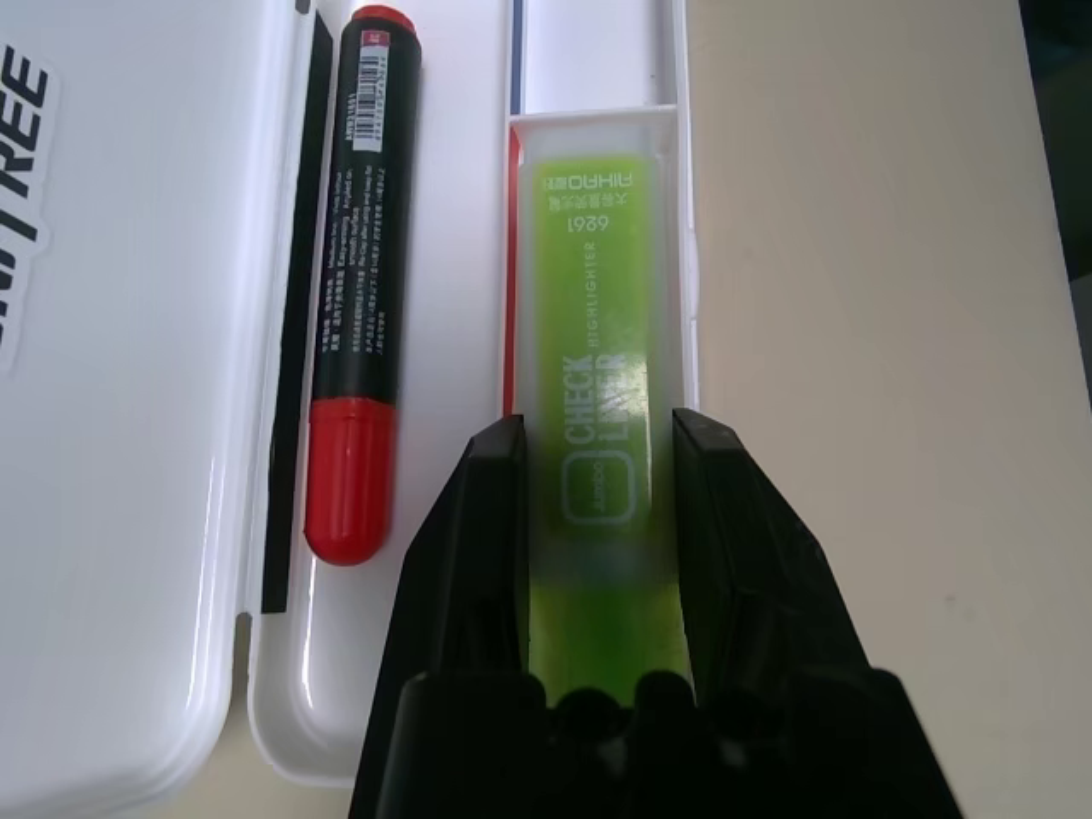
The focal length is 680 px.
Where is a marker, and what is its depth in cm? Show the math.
Location: (350, 456)
Edges: (321, 282), (402, 287)
Size in pixels = √((402 − 321)² + (287 − 282)²) = 81 px
Real size ≈ 1.7 cm
Depth = focal length × real size ÷ size in pixels = 680 × 1.7 ÷ 81 = 14.3 cm
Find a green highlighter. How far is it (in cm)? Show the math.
Location: (592, 393)
Edges: (528, 433), (670, 425)
Size in pixels = √((670 − 528)² + (433 − 425)²) = 142 px
Real size ≈ 2.4 cm
Depth = focal length × real size ÷ size in pixels = 680 × 2.4 ÷ 142 = 11.5 cm
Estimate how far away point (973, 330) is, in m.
0.14
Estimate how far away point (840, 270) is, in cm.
14.4
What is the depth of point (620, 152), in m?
0.14
